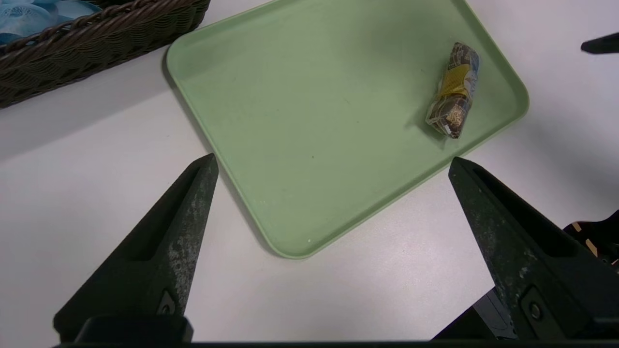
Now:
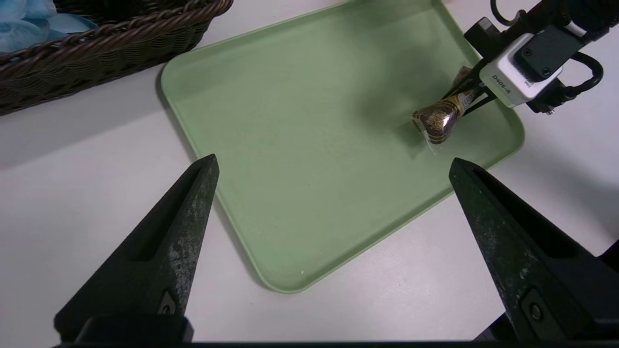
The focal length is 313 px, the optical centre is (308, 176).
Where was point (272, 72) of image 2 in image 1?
[273, 49]
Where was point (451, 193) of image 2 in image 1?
hidden
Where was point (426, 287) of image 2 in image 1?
[429, 252]
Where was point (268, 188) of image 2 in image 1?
[273, 161]
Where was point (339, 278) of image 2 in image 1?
[345, 245]
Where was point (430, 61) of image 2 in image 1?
[431, 31]
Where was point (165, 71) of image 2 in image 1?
[170, 52]
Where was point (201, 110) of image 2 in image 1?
[206, 89]
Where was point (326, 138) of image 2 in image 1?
[328, 111]
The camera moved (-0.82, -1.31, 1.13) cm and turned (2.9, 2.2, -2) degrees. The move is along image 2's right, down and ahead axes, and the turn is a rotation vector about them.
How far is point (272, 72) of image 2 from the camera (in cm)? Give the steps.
Match in image 1: (273, 49)
Lens distortion: small
Without the rotation = (273, 49) rotated by (-2.9, -2.2, 2) degrees = (266, 65)
Shift in y = 65 - 72 = -7 px, too small to triangulate
Depth ~ 35.3 cm
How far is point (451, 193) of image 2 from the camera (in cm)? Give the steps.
Match in image 1: hidden, so can't triangulate
Depth ~ 35.9 cm
